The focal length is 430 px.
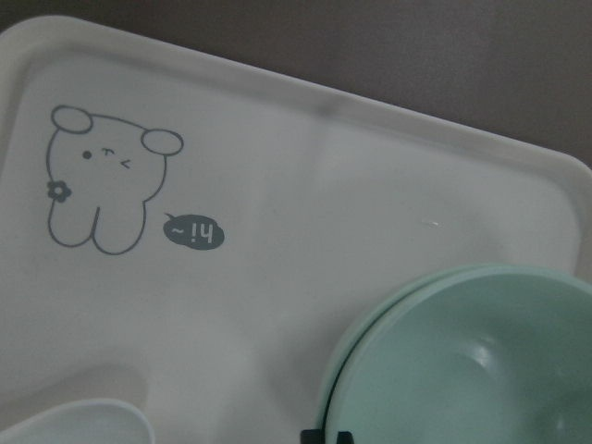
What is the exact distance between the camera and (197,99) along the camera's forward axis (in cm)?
22.3

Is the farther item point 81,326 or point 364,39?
point 364,39

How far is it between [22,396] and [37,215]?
8.7cm

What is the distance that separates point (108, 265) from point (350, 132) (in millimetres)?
143

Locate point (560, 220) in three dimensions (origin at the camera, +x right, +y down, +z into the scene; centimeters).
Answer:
(15.7, -0.2, 25.6)

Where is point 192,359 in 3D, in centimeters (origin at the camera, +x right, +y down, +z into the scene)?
(-5.2, 6.8, 21.7)

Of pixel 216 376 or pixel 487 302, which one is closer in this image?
pixel 487 302

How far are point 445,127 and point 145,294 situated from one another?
0.185 metres

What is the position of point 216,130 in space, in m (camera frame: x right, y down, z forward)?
(-0.041, -0.049, 0.224)

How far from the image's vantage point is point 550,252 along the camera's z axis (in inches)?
9.98

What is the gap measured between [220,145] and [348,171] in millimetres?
69

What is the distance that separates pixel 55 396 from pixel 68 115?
0.448ft

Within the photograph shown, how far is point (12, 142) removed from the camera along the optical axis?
0.206 meters

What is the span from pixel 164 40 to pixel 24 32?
0.216 ft

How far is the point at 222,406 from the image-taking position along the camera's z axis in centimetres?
21.9

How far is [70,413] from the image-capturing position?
20.7 centimetres

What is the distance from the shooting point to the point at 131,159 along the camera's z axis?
0.216 m

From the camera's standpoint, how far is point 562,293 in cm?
18.7

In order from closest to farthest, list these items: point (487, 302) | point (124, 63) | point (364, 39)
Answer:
point (487, 302) → point (124, 63) → point (364, 39)

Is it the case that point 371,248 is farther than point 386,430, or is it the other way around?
point 371,248

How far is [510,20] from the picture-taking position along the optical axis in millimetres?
257

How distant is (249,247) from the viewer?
8.82 inches

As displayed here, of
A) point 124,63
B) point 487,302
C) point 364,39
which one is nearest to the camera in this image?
point 487,302
